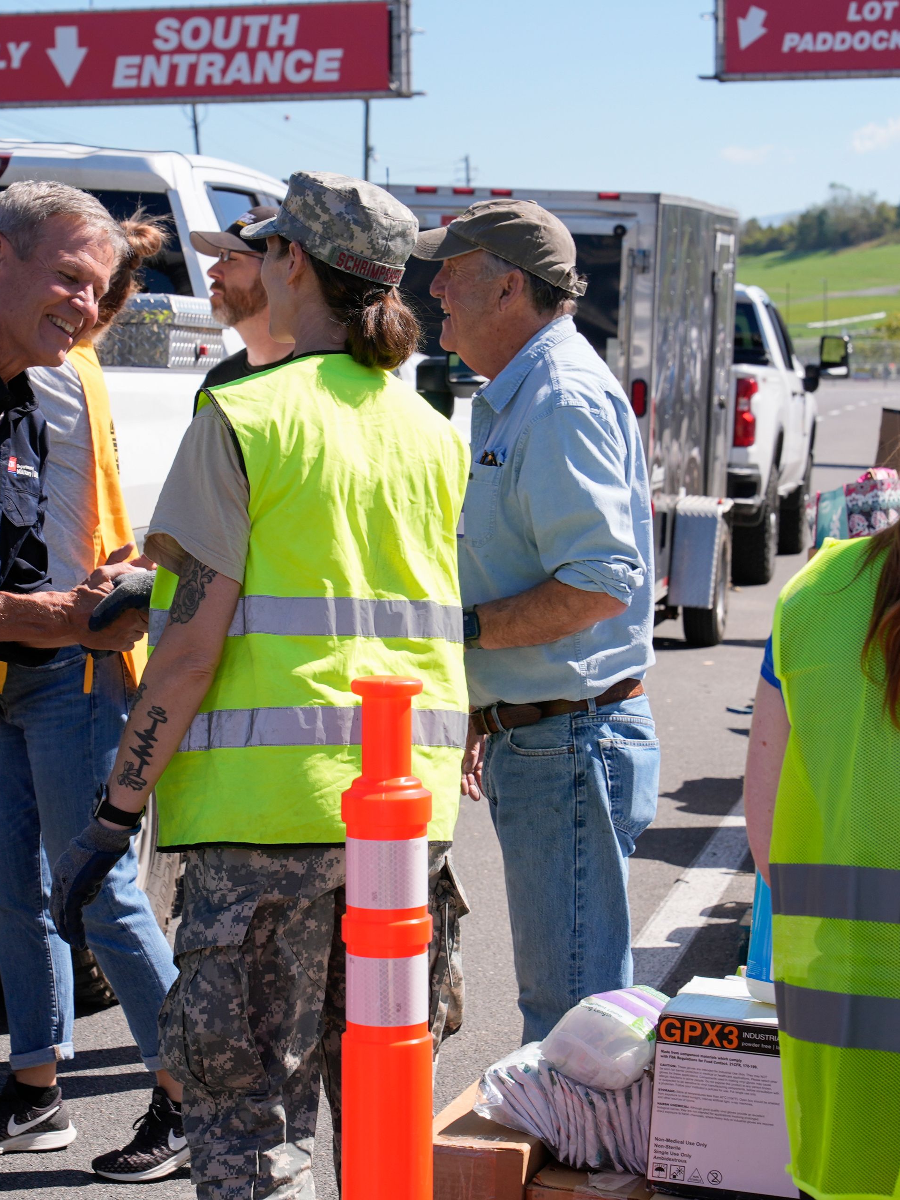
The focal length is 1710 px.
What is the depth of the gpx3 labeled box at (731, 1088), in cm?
282.0
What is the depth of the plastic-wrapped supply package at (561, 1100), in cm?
290.4
